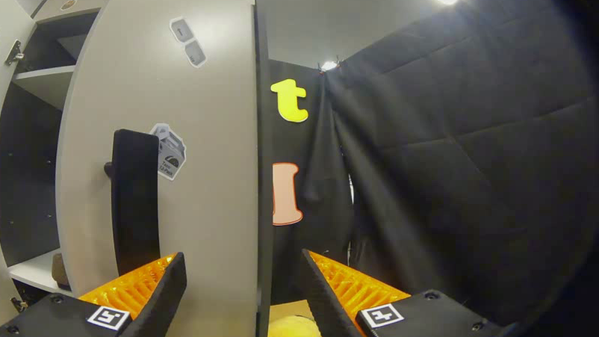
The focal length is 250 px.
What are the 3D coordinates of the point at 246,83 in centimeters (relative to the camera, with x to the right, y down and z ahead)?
(-7.3, -14.2, 32.4)

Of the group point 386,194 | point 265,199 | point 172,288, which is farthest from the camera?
point 386,194

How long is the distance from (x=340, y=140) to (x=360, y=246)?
0.572m

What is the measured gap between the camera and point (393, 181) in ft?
2.960

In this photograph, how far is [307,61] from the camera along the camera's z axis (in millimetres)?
1221

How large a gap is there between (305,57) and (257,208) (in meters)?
1.172

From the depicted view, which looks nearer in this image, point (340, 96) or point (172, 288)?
point (172, 288)

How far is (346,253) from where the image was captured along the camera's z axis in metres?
1.072

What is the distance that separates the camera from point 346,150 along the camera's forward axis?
111.4cm

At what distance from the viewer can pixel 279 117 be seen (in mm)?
1076

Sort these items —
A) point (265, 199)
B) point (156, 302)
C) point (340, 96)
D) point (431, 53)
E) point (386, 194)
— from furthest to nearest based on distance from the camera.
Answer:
point (340, 96) > point (386, 194) > point (431, 53) > point (265, 199) > point (156, 302)

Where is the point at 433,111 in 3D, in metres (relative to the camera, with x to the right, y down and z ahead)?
(0.495, -0.214, 0.742)

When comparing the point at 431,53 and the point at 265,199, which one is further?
the point at 431,53

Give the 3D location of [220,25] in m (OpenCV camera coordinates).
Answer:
(-0.113, -0.262, 0.306)

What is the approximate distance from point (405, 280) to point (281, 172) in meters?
0.754

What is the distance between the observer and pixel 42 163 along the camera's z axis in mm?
311

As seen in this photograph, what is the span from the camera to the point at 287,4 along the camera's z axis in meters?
1.025

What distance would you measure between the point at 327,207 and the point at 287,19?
113.1 centimetres

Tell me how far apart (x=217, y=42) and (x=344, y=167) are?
920 millimetres

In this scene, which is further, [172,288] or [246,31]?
[246,31]

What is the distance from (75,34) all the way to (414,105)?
1.068 meters

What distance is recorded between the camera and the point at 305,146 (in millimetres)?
1122

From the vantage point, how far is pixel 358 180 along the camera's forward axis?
1053mm
